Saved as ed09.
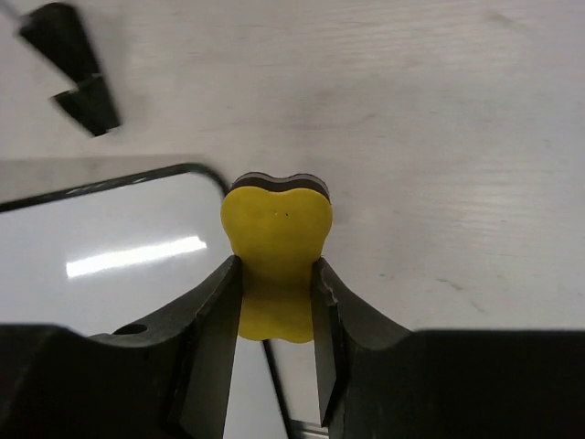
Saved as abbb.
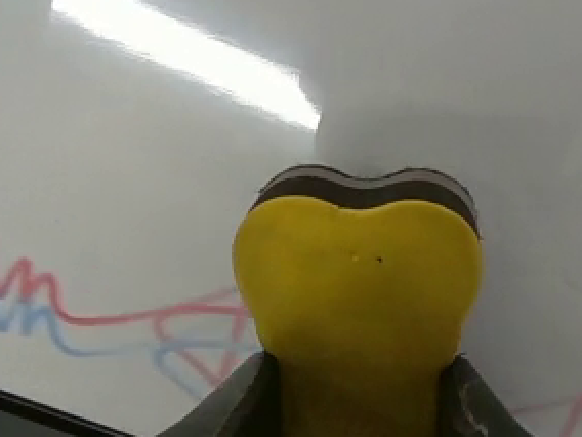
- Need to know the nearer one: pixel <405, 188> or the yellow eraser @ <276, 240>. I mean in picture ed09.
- The yellow eraser @ <276, 240>.
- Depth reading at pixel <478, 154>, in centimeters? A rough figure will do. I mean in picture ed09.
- 19 cm.
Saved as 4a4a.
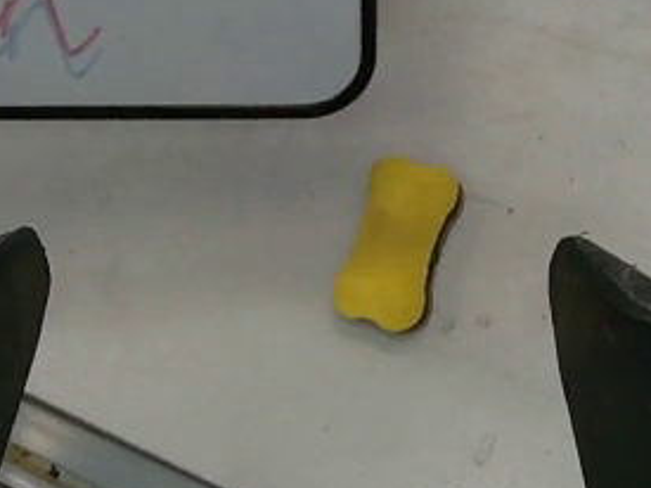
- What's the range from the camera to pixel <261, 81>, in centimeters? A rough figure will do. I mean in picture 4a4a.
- 29 cm.
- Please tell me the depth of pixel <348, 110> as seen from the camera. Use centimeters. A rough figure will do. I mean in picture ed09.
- 20 cm.
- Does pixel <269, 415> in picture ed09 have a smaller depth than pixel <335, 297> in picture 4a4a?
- Yes.
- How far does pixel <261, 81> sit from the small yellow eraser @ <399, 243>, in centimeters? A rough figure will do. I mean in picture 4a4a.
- 12 cm.
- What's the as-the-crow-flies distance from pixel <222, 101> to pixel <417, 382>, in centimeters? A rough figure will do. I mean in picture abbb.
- 8 cm.
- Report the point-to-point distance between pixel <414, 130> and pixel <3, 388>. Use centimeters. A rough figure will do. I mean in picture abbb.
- 13 cm.
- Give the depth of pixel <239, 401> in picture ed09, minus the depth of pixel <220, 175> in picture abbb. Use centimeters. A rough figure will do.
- 12 cm.
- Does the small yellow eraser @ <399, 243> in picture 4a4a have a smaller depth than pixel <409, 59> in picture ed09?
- No.
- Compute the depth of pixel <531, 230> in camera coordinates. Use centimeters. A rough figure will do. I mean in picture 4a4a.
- 40 cm.
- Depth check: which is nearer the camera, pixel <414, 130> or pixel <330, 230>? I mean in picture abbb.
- Pixel <330, 230>.
